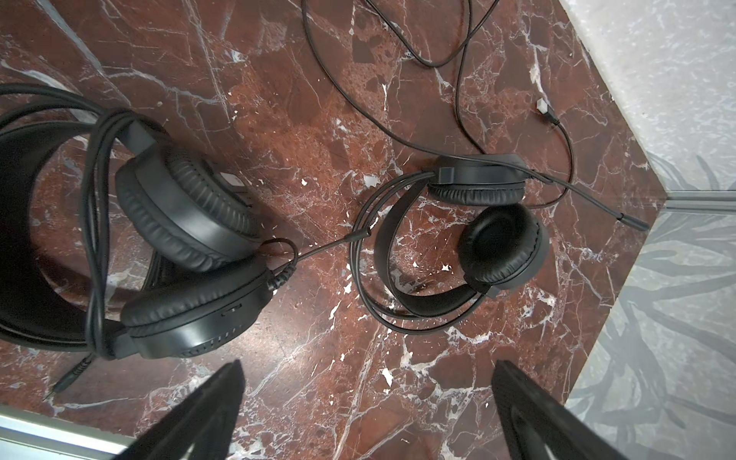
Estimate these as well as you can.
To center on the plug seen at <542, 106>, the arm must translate right.
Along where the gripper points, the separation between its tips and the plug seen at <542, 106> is 0.35 m.
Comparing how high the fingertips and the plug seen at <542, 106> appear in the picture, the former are lower.
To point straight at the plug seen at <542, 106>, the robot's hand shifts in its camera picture up.
